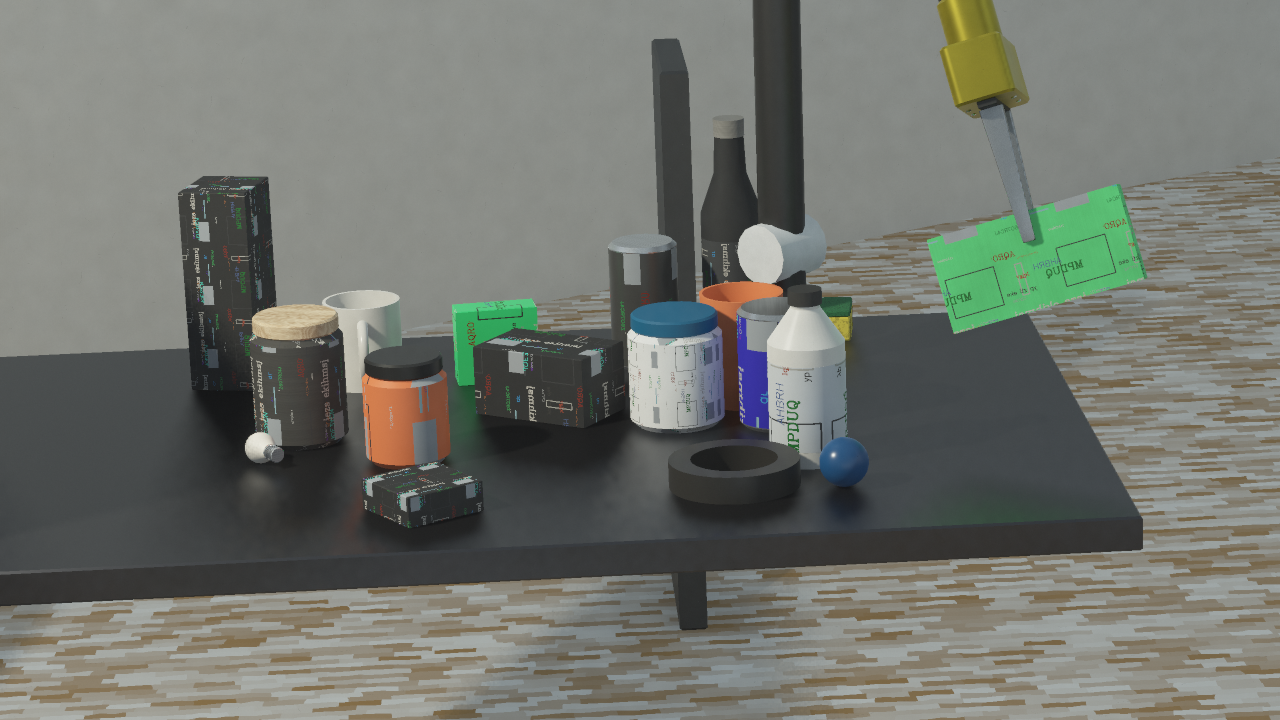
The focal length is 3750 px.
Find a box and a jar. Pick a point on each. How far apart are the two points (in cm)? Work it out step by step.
Box: at (549, 377), depth ≈ 343.3 cm
Jar: at (299, 376), depth ≈ 337.1 cm
Difference in the image plane ≈ 22.3 cm
Depth difference = 343.3 - 337.1 = 6.2 cm
Total distance = √(difference in the image plane² + depth difference²) = √(22.3² + 6.2²) = 23.1 cm
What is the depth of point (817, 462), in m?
3.28
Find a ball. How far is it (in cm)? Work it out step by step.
Location: (844, 461)
Edges: (819, 462), (868, 462)
Size in the image = 868 - 819 = 49 px
Physical size ≈ 4.2 cm
Distance from the camera = focal length · physical size / size in the image = 3750 · 4.2 / 49 = 321.4 cm
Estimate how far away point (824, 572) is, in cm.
551.3
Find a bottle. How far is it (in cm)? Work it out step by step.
Location: (806, 377)
Edges: (804, 284), (809, 469)
Size in the image = √((809 - 804)² + (469 - 284)²) = 185 px
Physical size ≈ 16.2 cm
Distance from the camera = focal length · physical size / size in the image = 3750 · 16.2 / 185 = 328.4 cm
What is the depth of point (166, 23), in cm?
655.2
